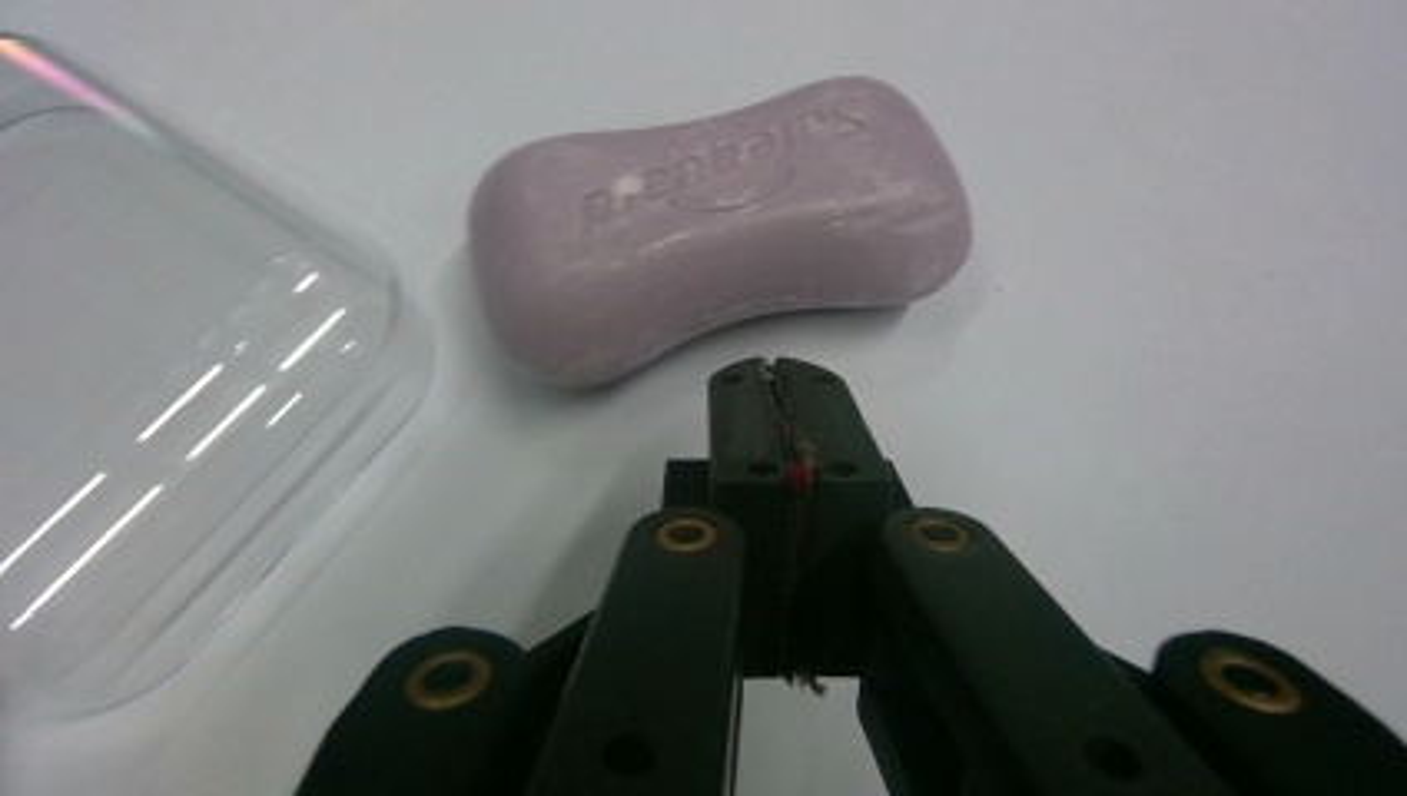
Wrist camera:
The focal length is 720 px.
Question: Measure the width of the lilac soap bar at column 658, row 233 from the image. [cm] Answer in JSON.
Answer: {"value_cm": 3.6}

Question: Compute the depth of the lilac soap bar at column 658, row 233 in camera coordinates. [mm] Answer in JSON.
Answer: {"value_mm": 119}

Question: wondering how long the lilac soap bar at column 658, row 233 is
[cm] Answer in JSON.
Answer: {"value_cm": 8.6}

